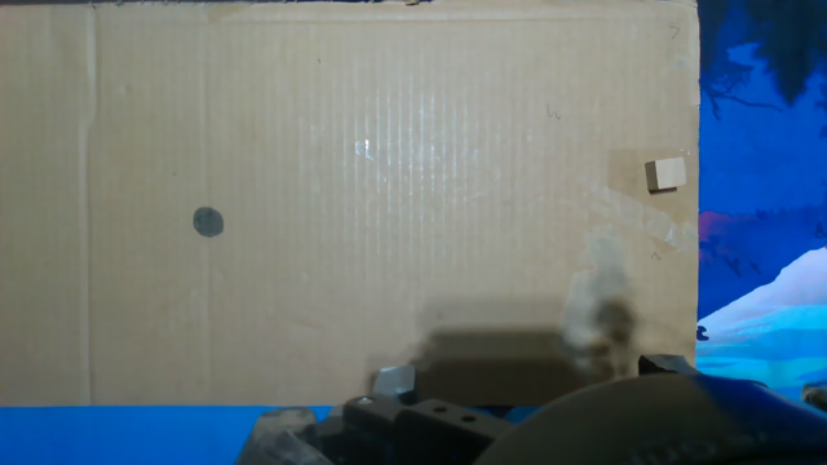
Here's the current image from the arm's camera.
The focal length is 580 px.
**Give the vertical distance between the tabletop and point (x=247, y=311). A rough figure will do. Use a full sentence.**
Point (x=247, y=311) is 0 centimeters above the tabletop.

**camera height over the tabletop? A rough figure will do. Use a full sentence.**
The camera is 42 centimeters above the tabletop.

